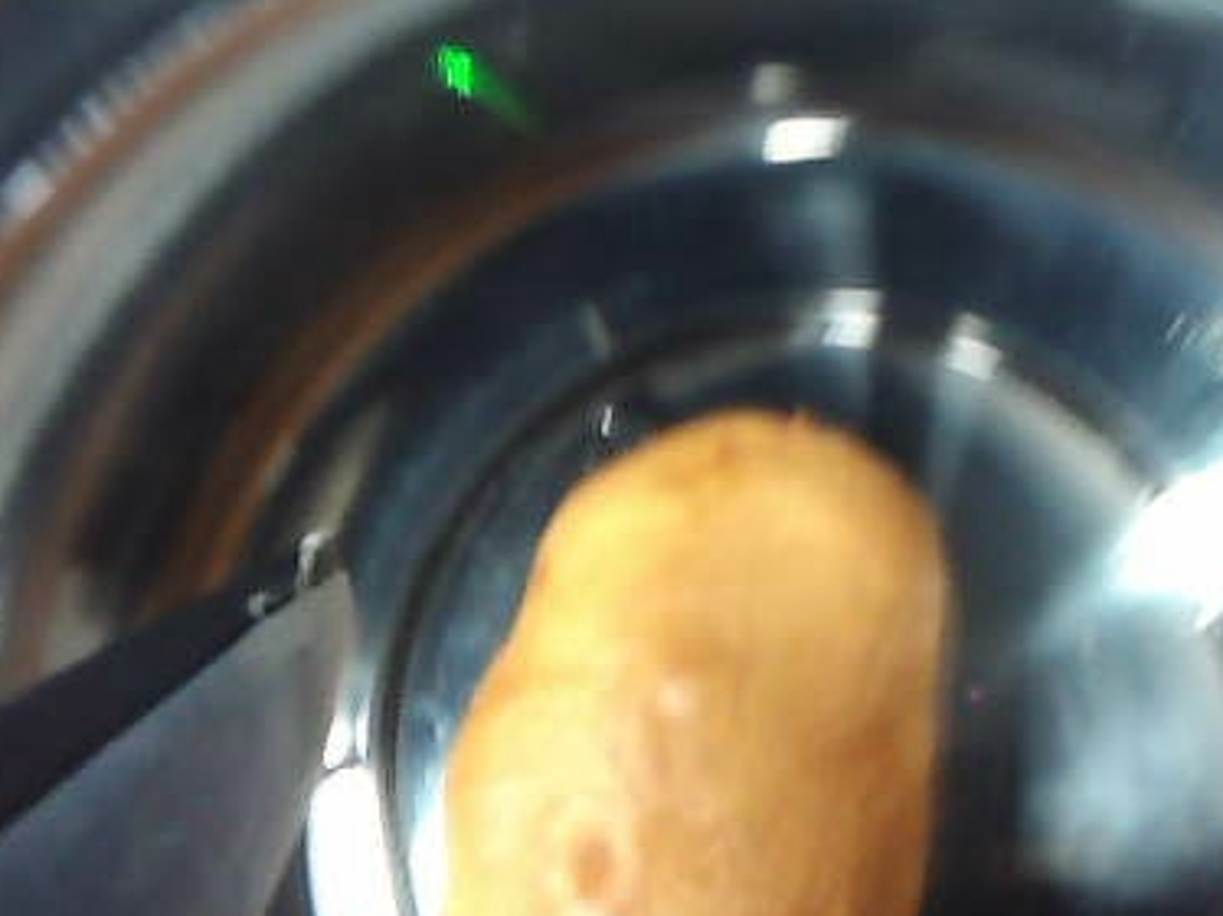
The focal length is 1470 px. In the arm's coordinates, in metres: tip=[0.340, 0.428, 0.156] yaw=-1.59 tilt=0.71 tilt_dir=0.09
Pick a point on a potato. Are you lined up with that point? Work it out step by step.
Potato: at (698, 740)
Where the gripper would land if it went straight down: (836, 619)
Offset right in the image ~ -0.015 m
Offset up in the image ~ -0.012 m
Image right, in the arm's axes = (cos(yaw), sin(yaw)) = (cos(-1.59), sin(-1.59)) = (-0.019, -1.000)
Image up, in the arm's axes = (-sin(yaw), cos(yaw)) = (1.000, -0.019)
Move = offset right * image right + offset up * image up = -0.015 * (-0.019, -1.000) + (-0.012) * (1.000, -0.019) = (-0.012, 0.015) m
Goal = tip + move = (0.340, 0.428) + (-0.012, 0.015) = (0.328, 0.443) m
Length of the move = sqrt((-0.012)**2 + 0.015**2) = 0.019 m
Lined up (within 0.02 m)? 0.019 < 0.02, so yes
